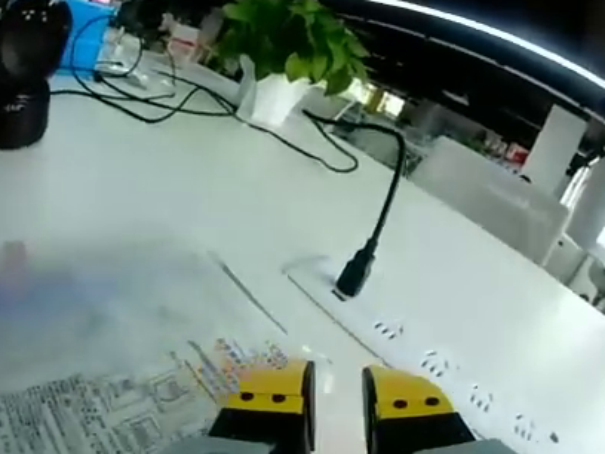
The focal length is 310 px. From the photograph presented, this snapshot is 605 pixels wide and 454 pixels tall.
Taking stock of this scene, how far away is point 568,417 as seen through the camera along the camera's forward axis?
15.2cm

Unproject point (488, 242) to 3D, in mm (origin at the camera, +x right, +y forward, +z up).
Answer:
(369, 550, -35)

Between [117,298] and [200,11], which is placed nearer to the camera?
[117,298]

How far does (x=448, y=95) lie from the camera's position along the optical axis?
4347 millimetres

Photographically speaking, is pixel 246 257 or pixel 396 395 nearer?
pixel 396 395

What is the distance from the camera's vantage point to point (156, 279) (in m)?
0.159

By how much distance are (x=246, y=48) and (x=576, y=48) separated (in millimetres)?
3608

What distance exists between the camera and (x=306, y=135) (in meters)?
0.718

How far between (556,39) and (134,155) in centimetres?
388.4

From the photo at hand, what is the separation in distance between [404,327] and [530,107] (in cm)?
534.3

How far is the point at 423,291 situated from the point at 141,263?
0.236 metres

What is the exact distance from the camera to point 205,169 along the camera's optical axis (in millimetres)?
325

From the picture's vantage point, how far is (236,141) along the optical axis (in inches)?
18.11

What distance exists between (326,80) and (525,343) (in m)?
0.595

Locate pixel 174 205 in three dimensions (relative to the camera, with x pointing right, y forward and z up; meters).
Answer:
(-0.105, 0.241, 0.016)

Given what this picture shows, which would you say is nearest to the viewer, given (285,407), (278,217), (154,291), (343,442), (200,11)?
(285,407)

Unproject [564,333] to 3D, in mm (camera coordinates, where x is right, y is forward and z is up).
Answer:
(343, 296, -152)

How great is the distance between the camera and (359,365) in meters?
0.167

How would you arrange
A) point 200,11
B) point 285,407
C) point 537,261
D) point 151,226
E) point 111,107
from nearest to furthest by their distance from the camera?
point 285,407 < point 151,226 < point 111,107 < point 537,261 < point 200,11

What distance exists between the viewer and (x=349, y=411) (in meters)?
0.135

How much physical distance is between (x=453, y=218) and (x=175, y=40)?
1147 mm

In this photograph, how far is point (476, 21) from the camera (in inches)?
108.68

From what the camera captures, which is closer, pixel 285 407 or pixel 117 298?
pixel 285 407
